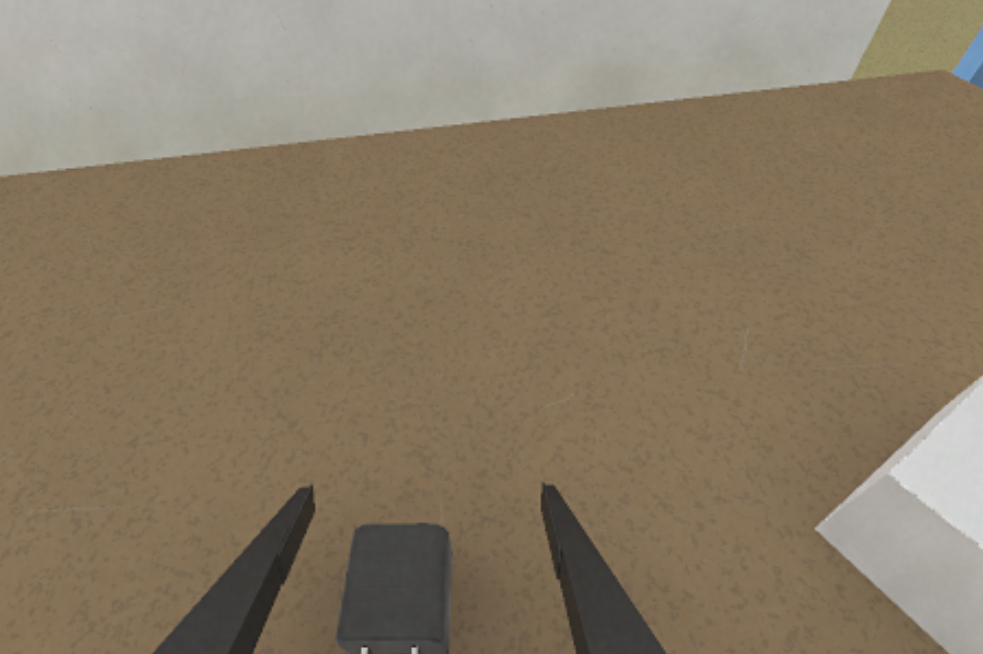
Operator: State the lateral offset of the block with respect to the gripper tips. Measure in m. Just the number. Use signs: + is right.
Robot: 0.136
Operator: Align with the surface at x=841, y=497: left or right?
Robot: right
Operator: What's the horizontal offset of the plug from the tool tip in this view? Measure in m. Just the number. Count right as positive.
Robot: -0.006
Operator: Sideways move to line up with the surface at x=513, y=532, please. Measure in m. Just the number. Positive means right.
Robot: 0.027
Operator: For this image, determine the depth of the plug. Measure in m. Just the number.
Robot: 0.126
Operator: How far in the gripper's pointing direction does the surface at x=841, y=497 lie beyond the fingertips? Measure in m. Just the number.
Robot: 0.010
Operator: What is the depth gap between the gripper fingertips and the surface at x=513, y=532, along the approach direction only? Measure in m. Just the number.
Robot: 0.007
